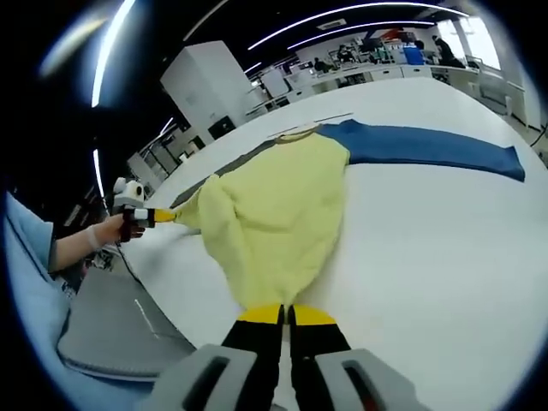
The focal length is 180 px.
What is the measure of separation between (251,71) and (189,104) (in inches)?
135.04

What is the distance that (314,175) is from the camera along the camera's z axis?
23.1 centimetres

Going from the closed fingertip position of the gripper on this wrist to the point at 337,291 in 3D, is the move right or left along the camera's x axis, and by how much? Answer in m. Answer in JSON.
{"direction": "right", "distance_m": 0.032}

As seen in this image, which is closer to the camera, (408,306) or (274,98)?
(408,306)

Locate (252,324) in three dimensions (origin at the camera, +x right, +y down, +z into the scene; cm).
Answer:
(-1.7, 5.7, 8.5)

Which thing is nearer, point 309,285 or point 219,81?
point 309,285

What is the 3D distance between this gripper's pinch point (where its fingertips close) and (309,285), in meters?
0.020

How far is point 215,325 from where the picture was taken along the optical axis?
157mm

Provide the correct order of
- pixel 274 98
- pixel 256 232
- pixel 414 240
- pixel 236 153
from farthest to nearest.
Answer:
pixel 274 98 → pixel 236 153 → pixel 256 232 → pixel 414 240

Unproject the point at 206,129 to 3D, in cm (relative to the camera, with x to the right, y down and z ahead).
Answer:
(-132.6, -155.8, 266.6)

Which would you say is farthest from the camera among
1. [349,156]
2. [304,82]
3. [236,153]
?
[304,82]

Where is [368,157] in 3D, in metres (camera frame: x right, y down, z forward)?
(0.119, -0.086, 0.222)

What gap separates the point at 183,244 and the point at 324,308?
0.974 feet

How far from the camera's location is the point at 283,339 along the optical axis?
116mm

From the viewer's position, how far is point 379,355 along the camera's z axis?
0.081 metres

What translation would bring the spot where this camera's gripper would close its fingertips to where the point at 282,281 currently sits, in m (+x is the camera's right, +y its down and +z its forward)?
(-0.011, -0.006, 0.011)

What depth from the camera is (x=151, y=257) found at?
14.61 inches

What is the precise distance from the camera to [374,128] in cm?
28.4

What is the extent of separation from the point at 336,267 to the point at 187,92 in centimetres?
340.1

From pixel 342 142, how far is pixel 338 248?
0.695 feet

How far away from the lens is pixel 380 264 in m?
0.129

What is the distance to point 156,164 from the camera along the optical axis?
181.38 inches

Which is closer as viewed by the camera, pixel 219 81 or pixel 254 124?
pixel 254 124

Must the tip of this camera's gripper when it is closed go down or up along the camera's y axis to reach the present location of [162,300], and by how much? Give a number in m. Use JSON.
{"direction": "down", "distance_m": 0.080}

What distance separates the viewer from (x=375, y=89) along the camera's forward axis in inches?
20.29

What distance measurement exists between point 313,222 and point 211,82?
9.724 feet

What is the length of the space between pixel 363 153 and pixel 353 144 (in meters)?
0.043
